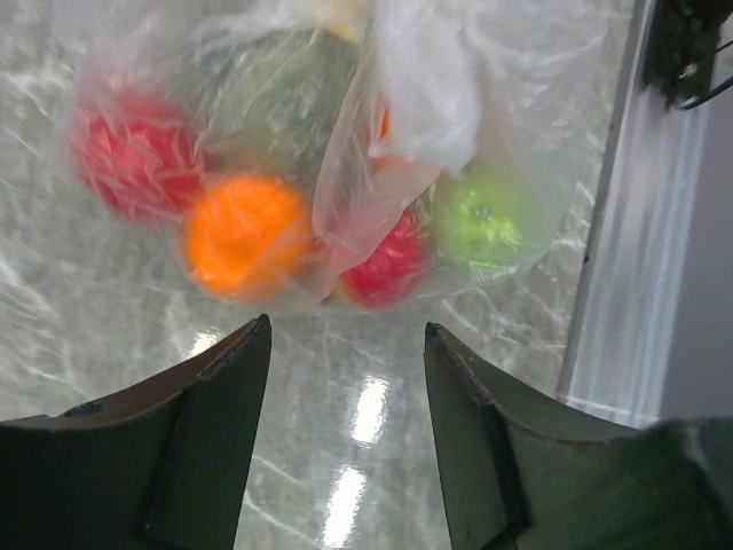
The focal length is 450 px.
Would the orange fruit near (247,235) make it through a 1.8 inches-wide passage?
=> No.
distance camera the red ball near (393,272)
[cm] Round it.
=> Around 28 centimeters.
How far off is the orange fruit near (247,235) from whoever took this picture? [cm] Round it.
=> Maybe 25 centimeters.
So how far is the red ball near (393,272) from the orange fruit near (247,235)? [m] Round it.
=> They're about 0.09 meters apart.
